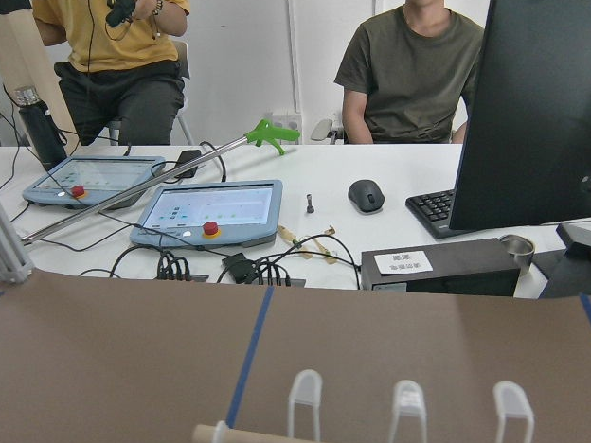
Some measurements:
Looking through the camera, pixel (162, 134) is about 148.5 centimeters away.
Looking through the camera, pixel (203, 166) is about 116.8 centimeters away.
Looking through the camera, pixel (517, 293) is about 70.4 centimeters away.
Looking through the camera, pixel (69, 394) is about 49.3 centimeters away.
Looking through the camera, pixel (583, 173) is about 58.6 centimeters away.
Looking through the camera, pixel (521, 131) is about 53.9 centimeters away.
